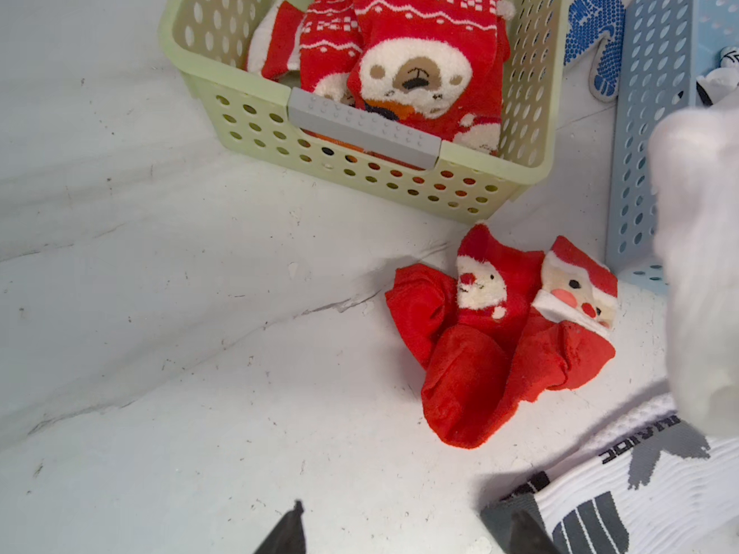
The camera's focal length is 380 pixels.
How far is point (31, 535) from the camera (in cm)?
19.4
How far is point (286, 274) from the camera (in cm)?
25.0
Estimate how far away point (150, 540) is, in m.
0.205
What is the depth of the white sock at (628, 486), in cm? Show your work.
Real size ≈ 8.6 cm
Edges: (601, 447), (676, 553)
Apparent size = √((676 − 601)² + (553 − 447)²) = 130 px
Depth = focal length × real size ÷ apparent size = 380 × 8.6 ÷ 130 = 25.1 cm
